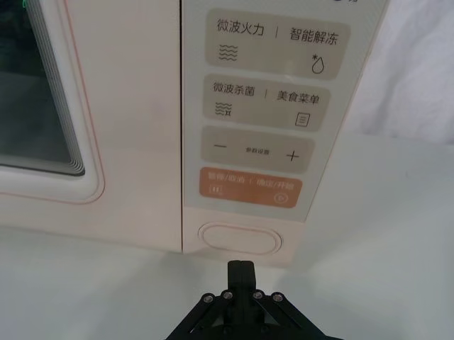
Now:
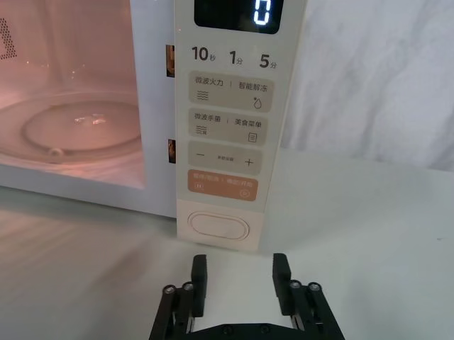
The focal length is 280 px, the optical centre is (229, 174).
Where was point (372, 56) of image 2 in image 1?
[398, 12]
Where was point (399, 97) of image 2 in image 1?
[424, 63]
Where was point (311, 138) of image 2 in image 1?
hidden
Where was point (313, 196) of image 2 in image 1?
[337, 184]
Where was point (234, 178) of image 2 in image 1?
[268, 179]
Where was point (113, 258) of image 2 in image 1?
[99, 285]
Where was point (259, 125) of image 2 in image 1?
[315, 100]
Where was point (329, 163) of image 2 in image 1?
[347, 143]
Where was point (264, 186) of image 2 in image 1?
[310, 188]
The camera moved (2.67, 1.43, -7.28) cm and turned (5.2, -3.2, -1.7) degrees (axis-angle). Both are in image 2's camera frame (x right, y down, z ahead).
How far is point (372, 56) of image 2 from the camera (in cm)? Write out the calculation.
Match in image 1: (398, 12)
Lens distortion: small
Corrected for the turn = (398, 12) rotated by (-5.2, 3.2, 1.7) degrees = (416, 44)
Shift in x = 416 − 372 = 44 px
Pixels from centre = 416 − 229 = 187 px
Depth = (focal length × move right − pixels from centre × move ahead) / shift = (280 × 2.67 − 187 × (-7.28)) / 44 = (747.6 − (-1361.36)) / 44 = 2108.96 / 44 = 47.9 cm
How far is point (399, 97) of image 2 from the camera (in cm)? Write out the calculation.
Match in image 1: (424, 63)
Lens distortion: small
Corrected for the turn = (424, 63) rotated by (-5.2, 3.2, 1.7) degrees = (445, 94)
Shift in x = 445 − 399 = 46 px
Pixels from centre = 445 − 229 = 216 px
Depth = (focal length × move right − pixels from centre × move ahead) / shift = (280 × 2.67 − 216 × (-7.28)) / 46 = (747.6 − (-1572.48)) / 46 = 2320.08 / 46 = 50.4 cm
